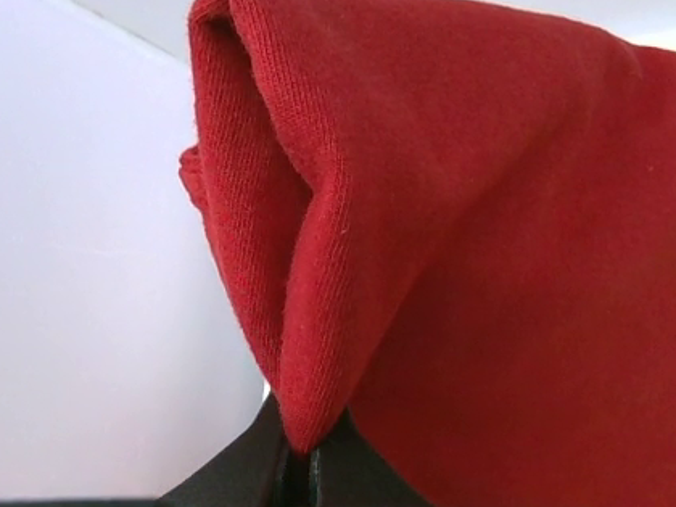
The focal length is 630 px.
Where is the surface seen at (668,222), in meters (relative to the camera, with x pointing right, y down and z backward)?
(0.104, -0.009, -0.198)

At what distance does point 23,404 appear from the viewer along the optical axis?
379 millimetres

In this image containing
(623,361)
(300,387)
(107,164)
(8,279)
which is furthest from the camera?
(107,164)

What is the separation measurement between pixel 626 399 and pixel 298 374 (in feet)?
0.46

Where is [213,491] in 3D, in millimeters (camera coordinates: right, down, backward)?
(-16, 31, -79)

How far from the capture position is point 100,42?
0.43 meters

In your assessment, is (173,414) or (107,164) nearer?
(107,164)

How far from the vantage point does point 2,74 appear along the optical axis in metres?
0.38

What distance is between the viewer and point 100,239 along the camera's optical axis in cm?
42.3

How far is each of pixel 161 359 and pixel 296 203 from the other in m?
0.38

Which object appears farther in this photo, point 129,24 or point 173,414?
point 173,414

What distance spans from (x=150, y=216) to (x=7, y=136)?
0.347 feet

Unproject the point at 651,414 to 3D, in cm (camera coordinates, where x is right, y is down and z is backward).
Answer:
(10.1, 5.2, -19.9)

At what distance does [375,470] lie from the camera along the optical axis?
8.7 cm

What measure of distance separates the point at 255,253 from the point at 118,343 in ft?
1.17

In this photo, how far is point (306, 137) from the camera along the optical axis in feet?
0.33

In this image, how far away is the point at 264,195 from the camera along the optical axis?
0.11 m

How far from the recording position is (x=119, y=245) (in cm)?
43.3

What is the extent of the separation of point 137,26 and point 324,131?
38.0 cm

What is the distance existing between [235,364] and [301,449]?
42.1 centimetres

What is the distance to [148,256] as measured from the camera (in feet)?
1.48

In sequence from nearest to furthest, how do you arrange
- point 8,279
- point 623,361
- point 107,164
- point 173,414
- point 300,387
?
point 300,387 < point 623,361 < point 8,279 < point 107,164 < point 173,414

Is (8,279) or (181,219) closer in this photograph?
(8,279)
